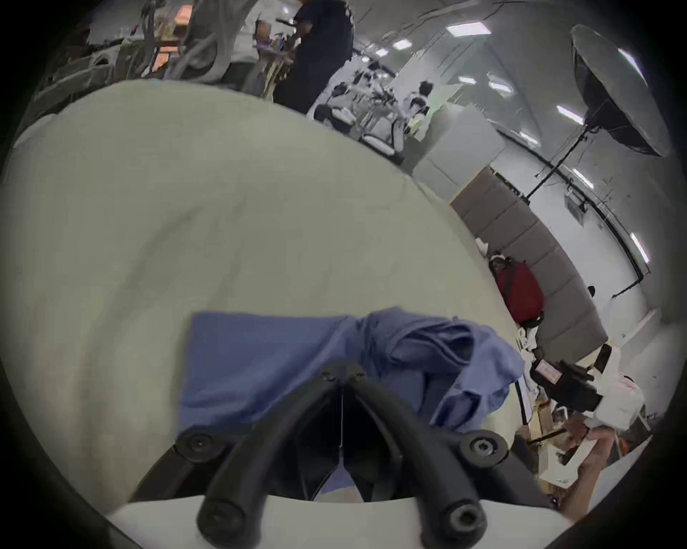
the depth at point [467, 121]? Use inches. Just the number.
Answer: 81.6
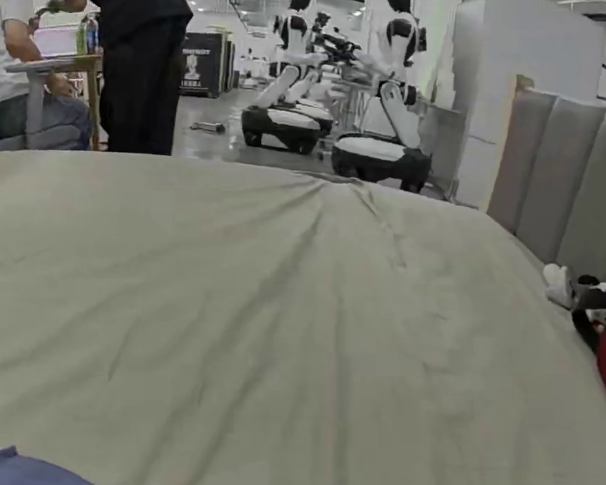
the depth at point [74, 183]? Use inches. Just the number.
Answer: 27.9
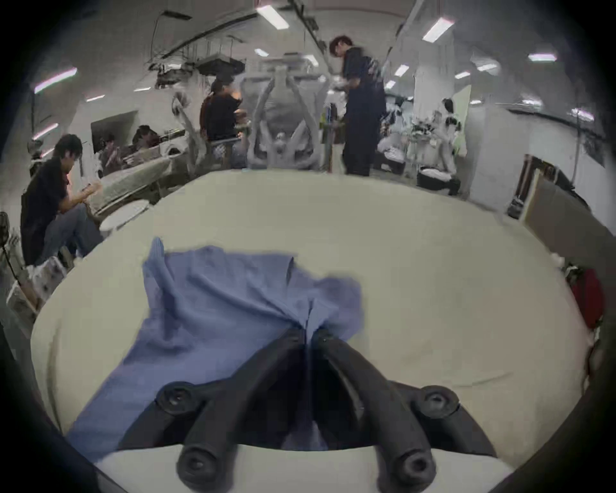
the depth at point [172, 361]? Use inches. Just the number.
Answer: 5.6
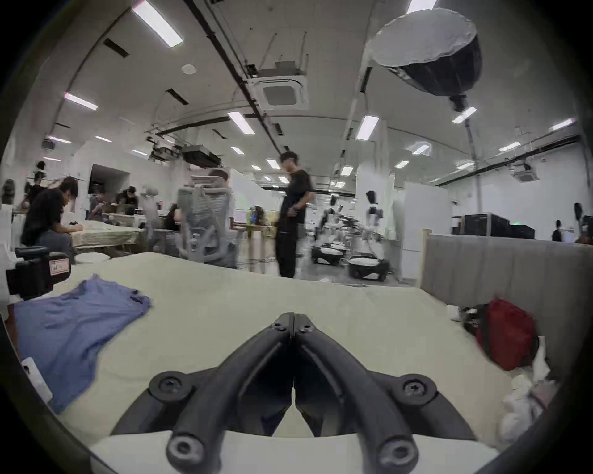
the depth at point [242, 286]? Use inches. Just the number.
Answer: 31.0
